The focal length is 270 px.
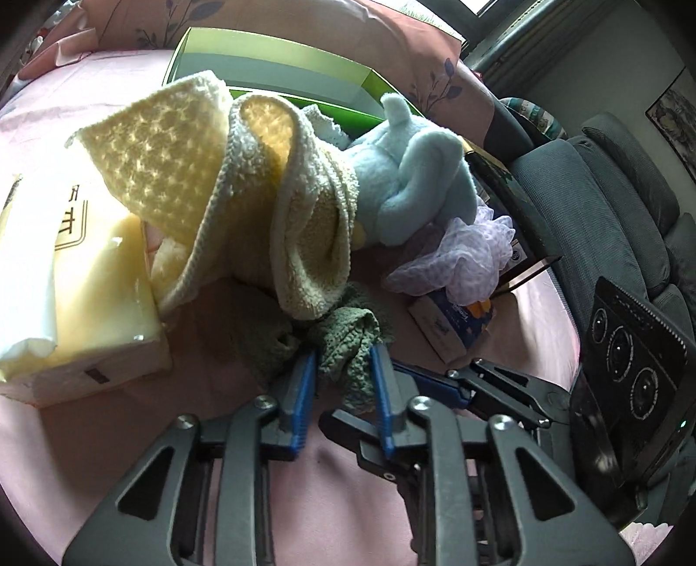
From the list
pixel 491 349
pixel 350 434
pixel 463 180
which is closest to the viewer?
pixel 350 434

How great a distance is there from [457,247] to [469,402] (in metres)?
0.084

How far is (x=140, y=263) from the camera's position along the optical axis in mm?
72

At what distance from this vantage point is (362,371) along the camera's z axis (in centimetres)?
10.9

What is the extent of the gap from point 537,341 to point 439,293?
23.6 cm

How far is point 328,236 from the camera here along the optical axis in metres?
0.116

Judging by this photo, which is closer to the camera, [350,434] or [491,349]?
[350,434]

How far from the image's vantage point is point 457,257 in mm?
115

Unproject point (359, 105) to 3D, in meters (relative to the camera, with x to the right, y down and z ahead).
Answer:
(0.017, -0.269, 0.344)

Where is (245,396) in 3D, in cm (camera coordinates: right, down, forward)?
(-4.8, 5.3, 11.1)

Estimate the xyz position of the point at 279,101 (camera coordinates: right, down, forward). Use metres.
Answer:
(-0.022, -0.059, 0.071)

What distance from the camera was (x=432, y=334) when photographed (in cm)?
18.3

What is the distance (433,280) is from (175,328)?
0.426 feet

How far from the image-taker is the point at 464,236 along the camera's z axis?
0.120 meters

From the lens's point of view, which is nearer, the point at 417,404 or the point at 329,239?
the point at 417,404

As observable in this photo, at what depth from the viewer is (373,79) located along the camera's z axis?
31.1 cm

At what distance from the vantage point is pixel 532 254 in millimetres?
183

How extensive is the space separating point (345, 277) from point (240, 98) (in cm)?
8.4

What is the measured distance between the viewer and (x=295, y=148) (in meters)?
0.076

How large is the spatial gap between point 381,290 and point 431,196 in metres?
0.079

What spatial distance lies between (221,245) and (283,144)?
0.037 meters

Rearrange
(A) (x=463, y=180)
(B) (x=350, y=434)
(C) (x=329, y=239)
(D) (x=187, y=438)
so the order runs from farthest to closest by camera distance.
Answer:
(A) (x=463, y=180) → (C) (x=329, y=239) → (B) (x=350, y=434) → (D) (x=187, y=438)

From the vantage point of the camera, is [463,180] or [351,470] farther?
[463,180]
